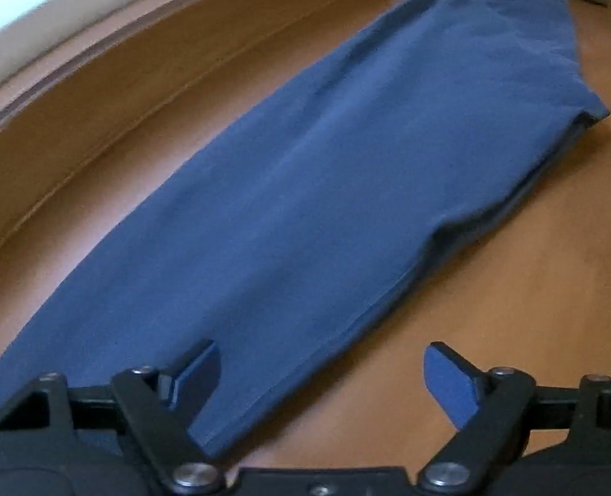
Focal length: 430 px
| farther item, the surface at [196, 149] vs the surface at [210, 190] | The surface at [196, 149] |
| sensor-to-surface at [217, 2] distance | 38.4 centimetres |
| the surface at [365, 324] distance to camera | 20.3 centimetres |
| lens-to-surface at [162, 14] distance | 34.7 centimetres |
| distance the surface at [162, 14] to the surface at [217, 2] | 6.6 centimetres |
